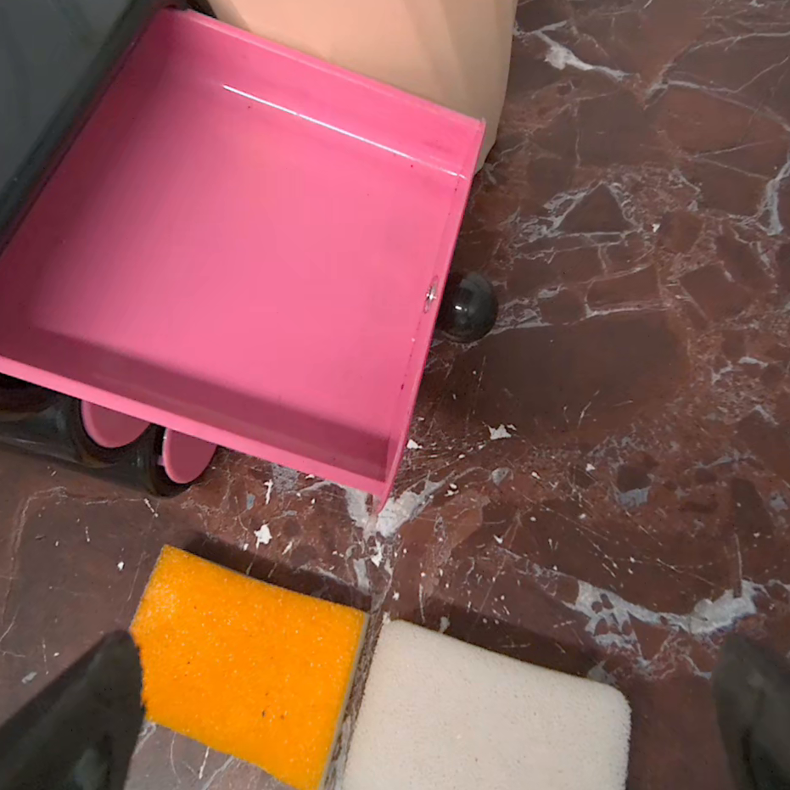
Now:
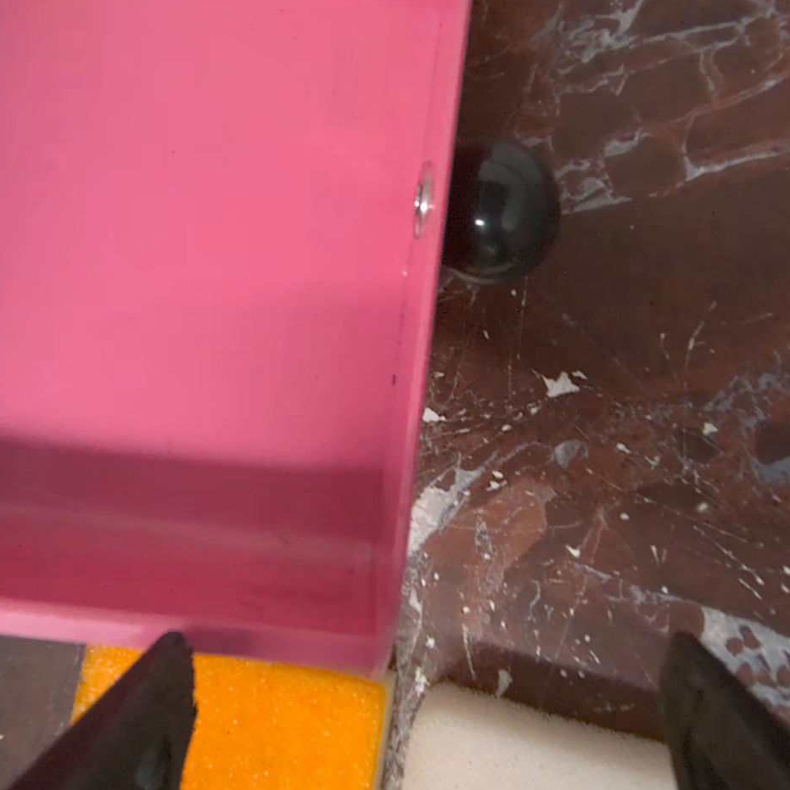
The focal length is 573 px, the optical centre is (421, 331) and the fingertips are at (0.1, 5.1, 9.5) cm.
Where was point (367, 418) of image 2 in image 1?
[386, 405]
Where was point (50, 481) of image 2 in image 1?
[214, 405]
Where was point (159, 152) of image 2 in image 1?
[294, 249]
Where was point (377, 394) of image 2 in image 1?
[392, 394]
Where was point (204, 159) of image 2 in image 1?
[316, 256]
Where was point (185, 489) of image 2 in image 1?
[285, 419]
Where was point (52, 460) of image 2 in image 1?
[216, 394]
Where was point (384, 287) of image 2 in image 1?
[402, 340]
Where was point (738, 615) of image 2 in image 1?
[600, 587]
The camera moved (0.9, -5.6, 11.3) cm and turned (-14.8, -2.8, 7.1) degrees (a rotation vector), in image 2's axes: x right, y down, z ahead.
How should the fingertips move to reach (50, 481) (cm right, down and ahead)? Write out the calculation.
Match in image 1: (214, 405)
Lens distortion: small
Corrected for the turn = (214, 405) rotated by (14.8, 2.8, -7.1) degrees = (248, 279)
Parallax in y = 279 - 481 = -202 px
Pixels from centre = 279 - 331 = -52 px
Depth = (focal length * move down - pixels from centre * move ahead) / parallax = (573 * (-5.6) - (-52) * 11.3) / (-202) = (-3208.8 - (-587.6)) / (-202) = -2621.2 / (-202) = 13.0 cm
Right of the camera ≈ -8.4 cm
Down from the camera ≈ 3.2 cm
From the fingertips = (right, down, depth) - fingertips = (-8.4, 3.2, 13.0) - (0.1, 5.1, 9.5) = (-8.5, -1.9, 3.5) cm
Between the fingers? no
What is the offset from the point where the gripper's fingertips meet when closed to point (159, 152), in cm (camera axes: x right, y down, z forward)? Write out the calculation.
Match in image 1: (294, 249)
Lens distortion: small
Corrected for the turn = (294, 249) rotated by (14.8, 2.8, -7.1) degrees = (296, 107)
Parallax in x = 296 - 159 = 137 px
Pixels from centre = 296 - 421 = -125 px
Depth = (focal length * move right - pixels from centre * move ahead) / parallax = (573 * 0.9 - (-125) * 11.3) / 137 = (515.7 - (-1412.5)) / 137 = 1928.2 / 137 = 14.1 cm
Right of the camera ≈ -6.4 cm
Down from the camera ≈ -4.1 cm
From the fingertips = (right, down, depth) - fingertips = (-6.4, -4.1, 14.1) - (0.1, 5.1, 9.5) = (-6.5, -9.2, 4.6) cm
Between the fingers? no
